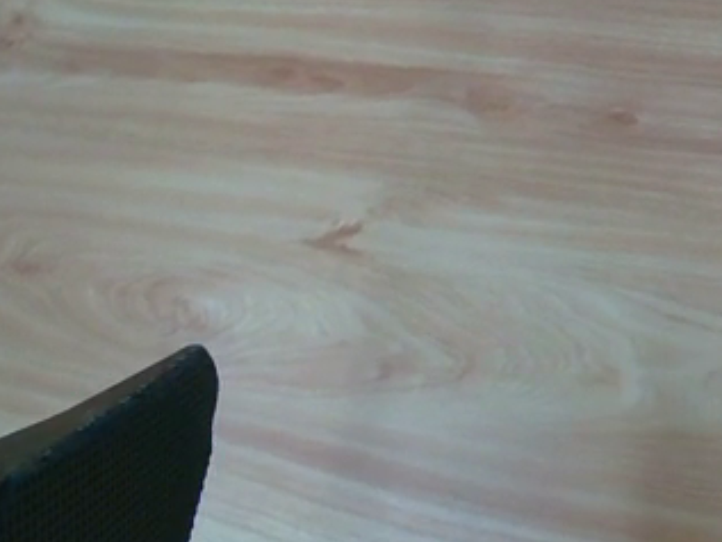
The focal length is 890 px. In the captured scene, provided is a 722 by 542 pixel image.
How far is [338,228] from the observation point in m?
0.33

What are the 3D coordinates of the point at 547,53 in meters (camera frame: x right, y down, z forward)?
(0.068, -0.079, 0.313)

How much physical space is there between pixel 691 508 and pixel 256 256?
17.8 cm

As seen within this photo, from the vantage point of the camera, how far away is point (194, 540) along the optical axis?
319 mm

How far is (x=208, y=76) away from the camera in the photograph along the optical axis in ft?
1.21

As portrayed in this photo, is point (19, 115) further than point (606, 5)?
Yes

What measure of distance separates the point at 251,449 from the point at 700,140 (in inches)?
7.42

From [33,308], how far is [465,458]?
0.19 metres

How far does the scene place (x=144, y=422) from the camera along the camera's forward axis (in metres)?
0.13

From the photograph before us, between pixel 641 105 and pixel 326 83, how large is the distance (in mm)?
121

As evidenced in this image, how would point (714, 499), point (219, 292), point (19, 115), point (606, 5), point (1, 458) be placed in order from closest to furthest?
point (1, 458) → point (714, 499) → point (606, 5) → point (219, 292) → point (19, 115)

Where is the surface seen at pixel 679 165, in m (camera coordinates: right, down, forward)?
(0.107, -0.036, 0.284)

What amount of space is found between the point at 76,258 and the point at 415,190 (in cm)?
14.3

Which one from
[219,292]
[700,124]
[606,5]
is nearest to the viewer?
[700,124]

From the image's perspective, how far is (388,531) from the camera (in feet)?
0.96

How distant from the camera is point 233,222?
34.6 cm

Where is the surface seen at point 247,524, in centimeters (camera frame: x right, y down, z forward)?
(-3.8, 8.7, 31.3)

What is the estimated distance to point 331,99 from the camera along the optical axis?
13.48 inches

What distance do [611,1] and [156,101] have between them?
0.612 ft

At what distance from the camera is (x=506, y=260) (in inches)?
11.81

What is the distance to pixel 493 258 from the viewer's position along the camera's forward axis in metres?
0.30

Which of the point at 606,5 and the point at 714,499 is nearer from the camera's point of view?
the point at 714,499

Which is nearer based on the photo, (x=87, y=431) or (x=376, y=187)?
(x=87, y=431)
